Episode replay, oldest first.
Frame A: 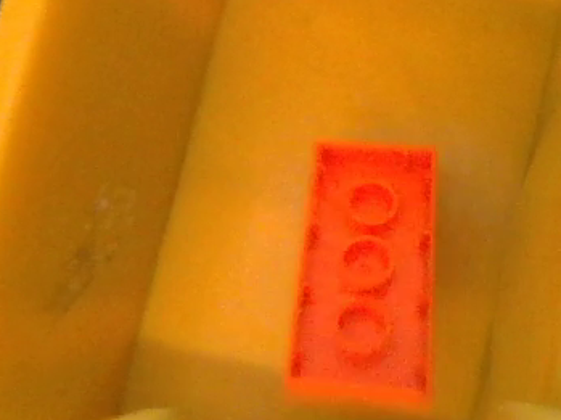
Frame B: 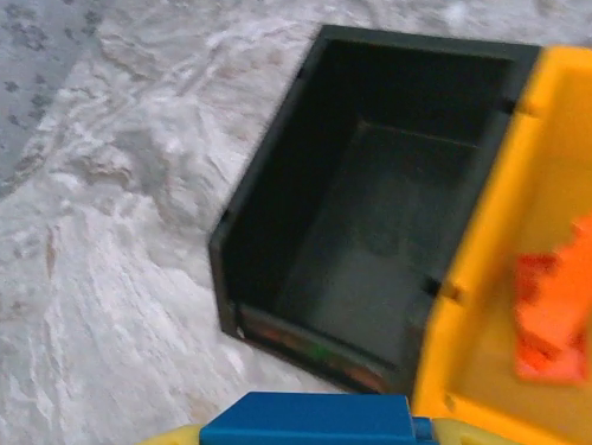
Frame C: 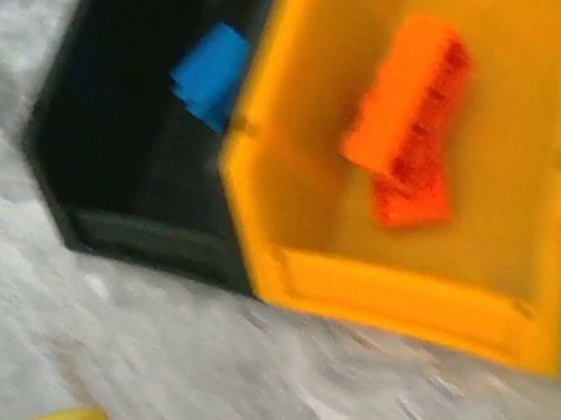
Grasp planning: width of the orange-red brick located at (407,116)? I'd estimate 3.6 centimeters.
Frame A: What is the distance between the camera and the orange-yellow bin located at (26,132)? Close to 11.9 centimeters.
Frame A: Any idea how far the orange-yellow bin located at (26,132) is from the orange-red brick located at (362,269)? roughly 7.3 centimeters
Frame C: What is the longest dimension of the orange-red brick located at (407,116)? I'd guess 6.5 centimeters.
